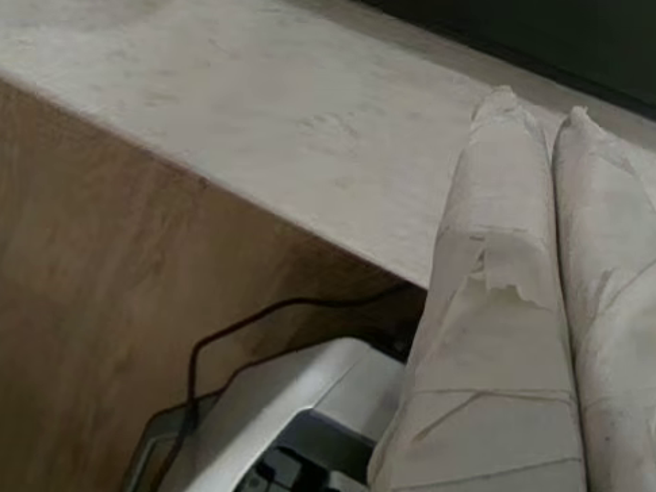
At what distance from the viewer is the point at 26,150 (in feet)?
4.443

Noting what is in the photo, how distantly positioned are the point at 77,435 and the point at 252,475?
456mm

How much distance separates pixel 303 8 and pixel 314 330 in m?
0.932

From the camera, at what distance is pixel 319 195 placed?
296 millimetres

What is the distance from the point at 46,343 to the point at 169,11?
1134 millimetres

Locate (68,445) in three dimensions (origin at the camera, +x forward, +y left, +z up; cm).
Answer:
(136.8, 37.0, -28.9)

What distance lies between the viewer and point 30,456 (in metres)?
1.396

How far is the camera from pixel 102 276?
132.2cm

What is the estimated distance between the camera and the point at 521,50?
0.261m

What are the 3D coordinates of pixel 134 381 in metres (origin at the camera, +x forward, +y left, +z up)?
(1.312, 0.267, -0.191)

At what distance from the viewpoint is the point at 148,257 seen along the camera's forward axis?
4.236 feet

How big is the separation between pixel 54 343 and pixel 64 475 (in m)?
0.194

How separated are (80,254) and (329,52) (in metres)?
1.102

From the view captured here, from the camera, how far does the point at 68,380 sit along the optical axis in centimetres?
135.8

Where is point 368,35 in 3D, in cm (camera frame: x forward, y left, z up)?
(28.5, -1.4, 6.9)

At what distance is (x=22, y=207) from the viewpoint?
4.477 ft

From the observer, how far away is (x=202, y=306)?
4.144 ft
